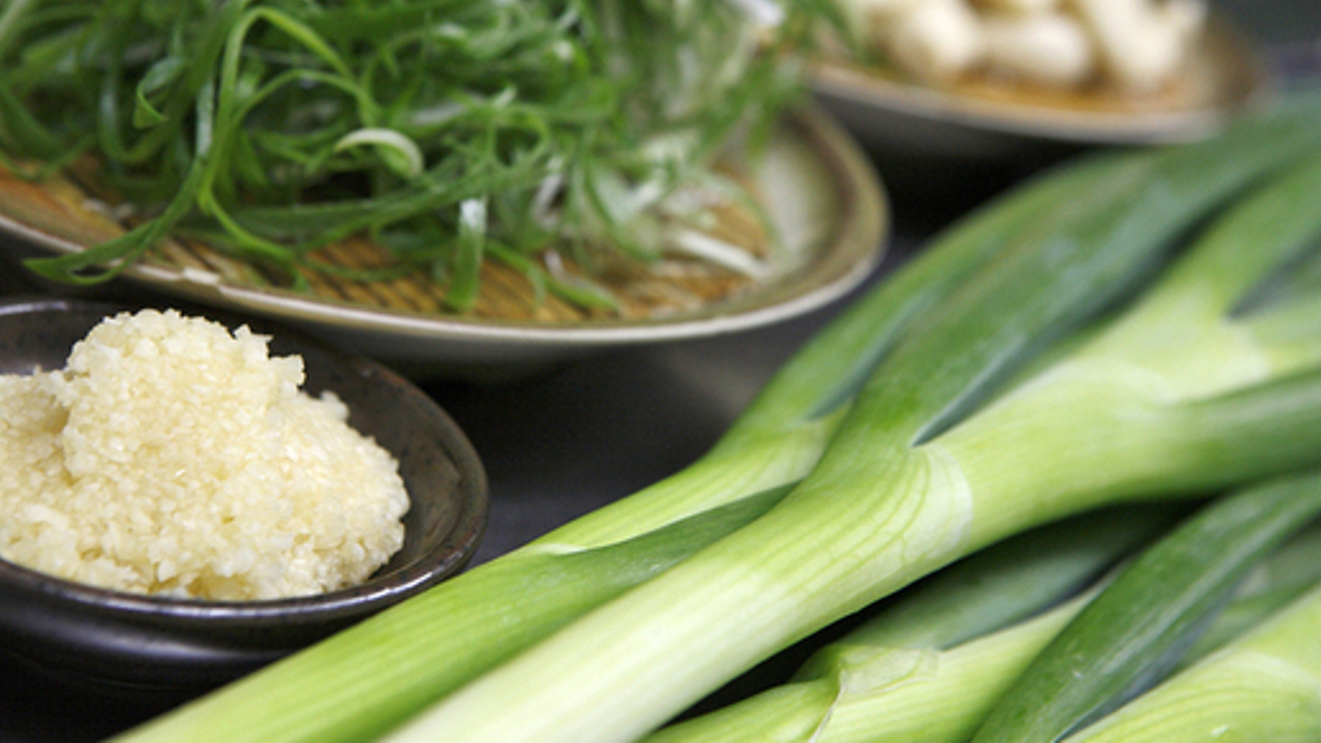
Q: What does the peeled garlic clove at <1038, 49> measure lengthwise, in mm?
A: 28mm
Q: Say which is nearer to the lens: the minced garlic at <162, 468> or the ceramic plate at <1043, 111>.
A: the minced garlic
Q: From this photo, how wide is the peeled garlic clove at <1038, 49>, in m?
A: 0.017m
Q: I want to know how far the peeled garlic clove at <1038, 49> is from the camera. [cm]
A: 45.1cm
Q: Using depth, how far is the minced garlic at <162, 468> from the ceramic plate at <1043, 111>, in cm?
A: 23.9cm
